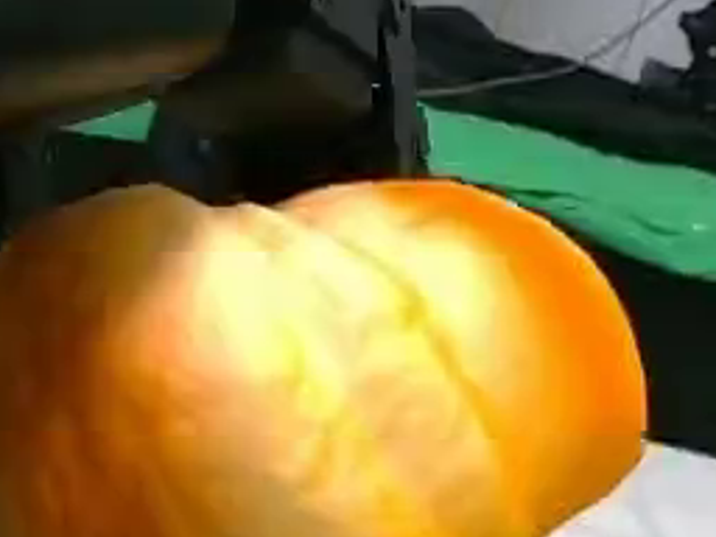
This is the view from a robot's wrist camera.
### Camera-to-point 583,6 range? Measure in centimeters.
About 187.0 cm

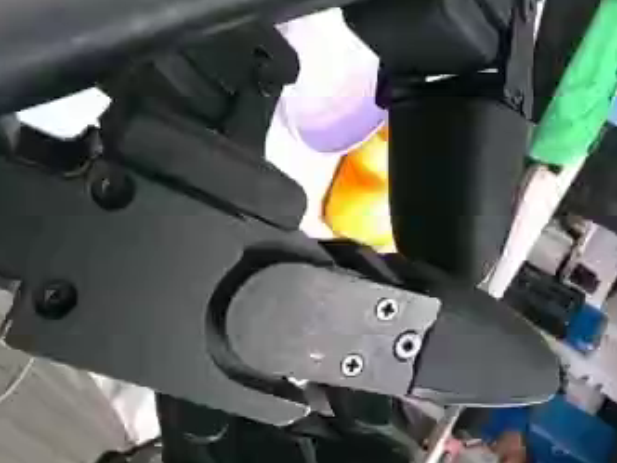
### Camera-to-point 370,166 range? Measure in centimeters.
About 47.2 cm

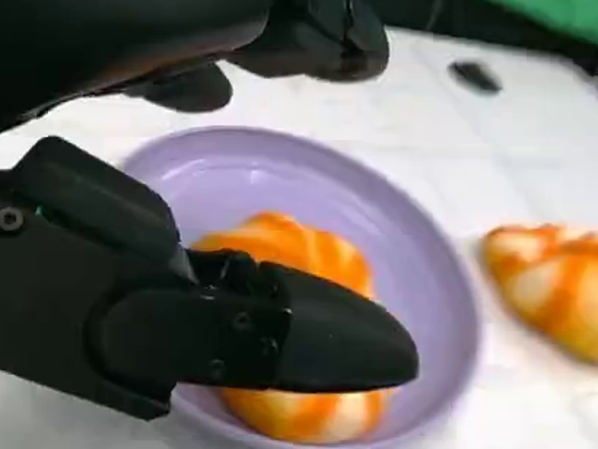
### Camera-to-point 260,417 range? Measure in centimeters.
About 22.6 cm

